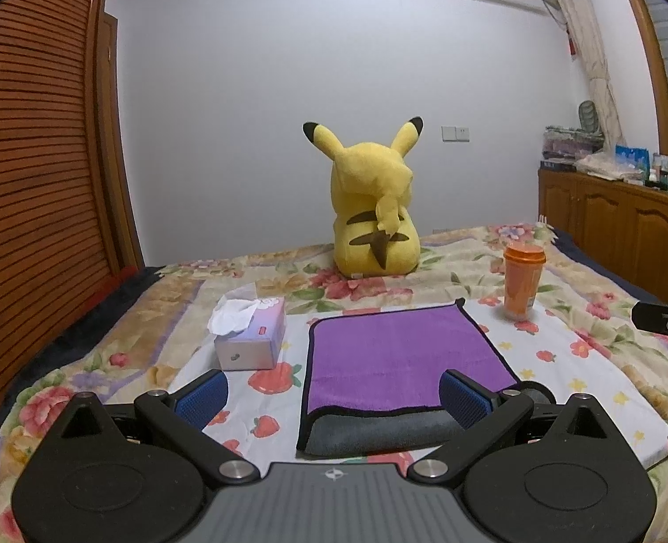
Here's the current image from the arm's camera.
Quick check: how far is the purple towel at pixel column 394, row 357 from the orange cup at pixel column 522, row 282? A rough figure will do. 270 mm
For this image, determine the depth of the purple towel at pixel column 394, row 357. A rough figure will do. 477 mm
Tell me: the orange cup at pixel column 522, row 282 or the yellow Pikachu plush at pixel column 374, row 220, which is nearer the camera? the orange cup
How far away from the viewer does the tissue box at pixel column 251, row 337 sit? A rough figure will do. 467 mm
